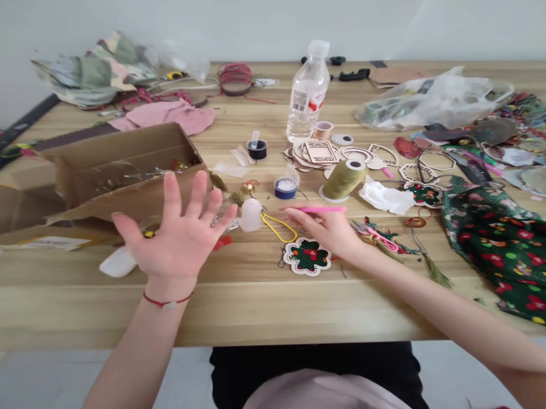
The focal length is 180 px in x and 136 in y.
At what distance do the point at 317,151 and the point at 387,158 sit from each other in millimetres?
188

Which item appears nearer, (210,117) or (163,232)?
(163,232)

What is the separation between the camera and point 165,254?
20.3cm

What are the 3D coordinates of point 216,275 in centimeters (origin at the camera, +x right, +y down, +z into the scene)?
(-9.3, 15.2, 28.6)

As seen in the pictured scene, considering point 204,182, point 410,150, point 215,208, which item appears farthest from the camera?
point 410,150

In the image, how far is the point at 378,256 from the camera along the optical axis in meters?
0.232

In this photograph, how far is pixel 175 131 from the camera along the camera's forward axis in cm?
26.9

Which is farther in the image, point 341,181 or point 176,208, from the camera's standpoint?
point 341,181

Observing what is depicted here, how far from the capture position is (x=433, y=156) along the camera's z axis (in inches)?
17.31

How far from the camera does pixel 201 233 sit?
213mm

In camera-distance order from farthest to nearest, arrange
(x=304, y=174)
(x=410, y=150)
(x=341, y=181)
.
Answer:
(x=410, y=150)
(x=304, y=174)
(x=341, y=181)

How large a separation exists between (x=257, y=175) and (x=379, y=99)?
0.449 meters

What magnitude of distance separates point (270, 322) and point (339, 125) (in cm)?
60.7

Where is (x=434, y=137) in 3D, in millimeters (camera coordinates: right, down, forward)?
(436, -241, 482)

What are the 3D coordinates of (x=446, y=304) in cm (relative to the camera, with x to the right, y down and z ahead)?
(18.9, 14.5, 19.3)

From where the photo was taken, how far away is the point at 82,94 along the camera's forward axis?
498mm

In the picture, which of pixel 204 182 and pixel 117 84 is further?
pixel 117 84

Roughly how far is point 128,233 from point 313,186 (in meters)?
0.329

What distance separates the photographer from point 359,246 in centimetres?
23.3

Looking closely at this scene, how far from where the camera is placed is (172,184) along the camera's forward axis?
19.3 cm

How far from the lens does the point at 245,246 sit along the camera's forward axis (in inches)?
12.36

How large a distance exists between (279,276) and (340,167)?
25.3cm

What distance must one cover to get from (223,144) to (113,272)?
409 mm
